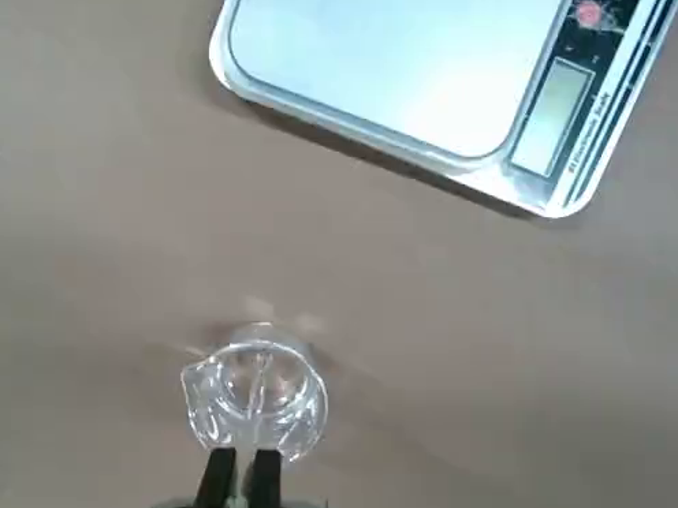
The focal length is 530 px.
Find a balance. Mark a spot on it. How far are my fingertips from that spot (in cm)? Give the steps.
Where the fingertips would meet: pixel (247, 478), depth ≈ 15.6 cm
Balance: pixel (409, 53), depth ≈ 24.4 cm
Ahead = object depth − fingertip depth = 24.4 − 15.6 = 8.8 cm
Right of the fingertips ≈ 7.0 cm
Down from the fingertips ≈ -16.8 cm
Straight-line distance = √(ahead² + right² + down²) = √(8.8² + 7.0² + (-16.8)²) = 20.2 cm
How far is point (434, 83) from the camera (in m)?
0.245
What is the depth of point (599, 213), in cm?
28.4
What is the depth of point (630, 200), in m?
0.283
